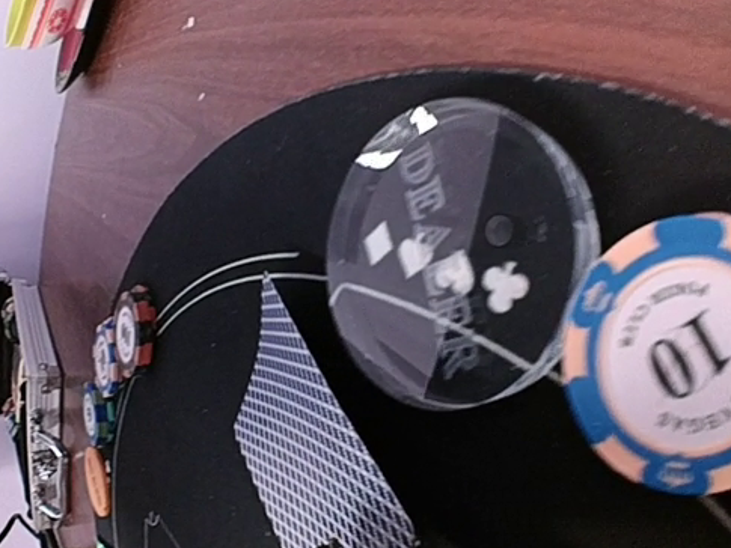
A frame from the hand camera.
point-to-point distance pixel (348,300)–pixel (712,541) (cm) = 9
distance camera to pixel (534,143) (cm) = 8
d(pixel (534,143), pixel (406,277)) (cm) = 4
sensor-to-pixel (348,300) distance (cm) = 12
pixel (541,240)–pixel (593,101) distance (cm) = 3
